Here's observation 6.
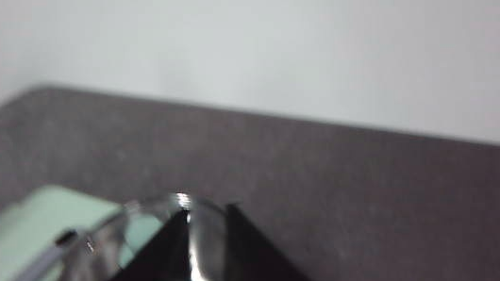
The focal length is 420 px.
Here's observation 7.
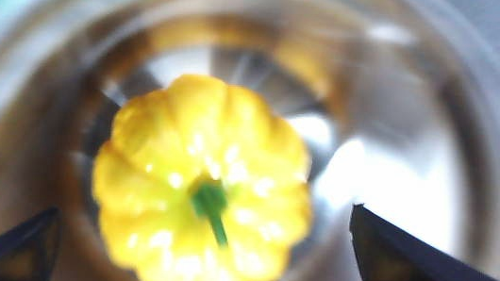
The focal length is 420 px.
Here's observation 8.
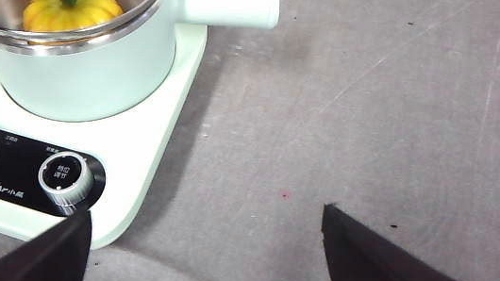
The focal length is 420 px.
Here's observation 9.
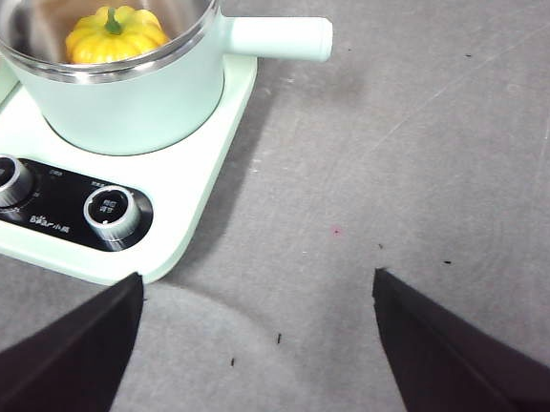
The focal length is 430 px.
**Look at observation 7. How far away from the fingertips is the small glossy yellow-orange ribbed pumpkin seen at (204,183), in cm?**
approximately 1.6 centimeters

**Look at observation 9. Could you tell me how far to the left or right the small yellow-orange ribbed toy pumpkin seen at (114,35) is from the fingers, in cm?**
10.8 centimeters left

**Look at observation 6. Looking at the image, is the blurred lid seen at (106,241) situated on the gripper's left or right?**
left

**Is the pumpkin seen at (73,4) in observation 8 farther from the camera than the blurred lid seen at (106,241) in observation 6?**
no

